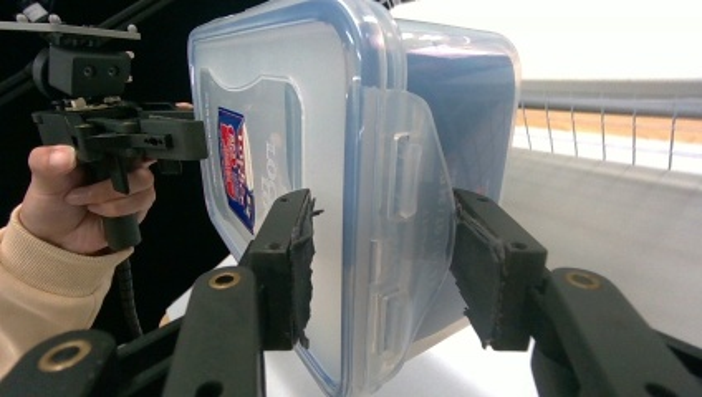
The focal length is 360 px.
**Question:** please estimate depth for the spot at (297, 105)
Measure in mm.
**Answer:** Somewhere near 117 mm.

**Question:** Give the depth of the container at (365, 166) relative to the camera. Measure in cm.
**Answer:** The depth is 8.0 cm.

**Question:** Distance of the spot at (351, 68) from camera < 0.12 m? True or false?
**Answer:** True

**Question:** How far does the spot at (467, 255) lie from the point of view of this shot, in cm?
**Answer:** The spot at (467, 255) sits about 8.5 cm away.

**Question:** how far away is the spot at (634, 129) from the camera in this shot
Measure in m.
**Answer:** Roughly 0.379 m.

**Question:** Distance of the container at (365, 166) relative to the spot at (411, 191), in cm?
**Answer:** My estimate is 1.4 cm.

